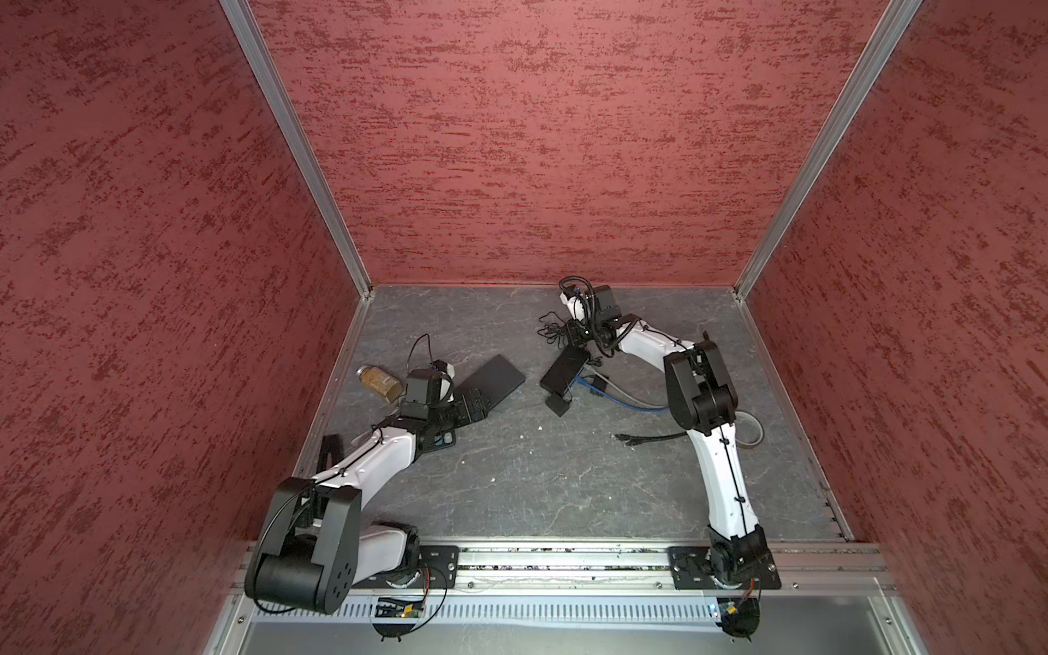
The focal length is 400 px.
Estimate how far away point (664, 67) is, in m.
0.80
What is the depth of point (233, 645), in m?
0.68
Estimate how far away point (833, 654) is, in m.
1.09
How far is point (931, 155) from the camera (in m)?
0.69
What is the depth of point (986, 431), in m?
0.60
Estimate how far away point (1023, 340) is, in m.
0.55
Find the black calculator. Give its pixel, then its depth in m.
(445, 436), 0.907 m
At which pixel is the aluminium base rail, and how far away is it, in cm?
(838, 571), 76.9 cm
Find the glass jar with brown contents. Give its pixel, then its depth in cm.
(385, 385), 95.7 cm
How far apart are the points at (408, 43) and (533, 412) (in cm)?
82.2
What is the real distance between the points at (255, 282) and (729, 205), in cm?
113.0
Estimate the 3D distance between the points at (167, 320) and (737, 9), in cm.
109.8
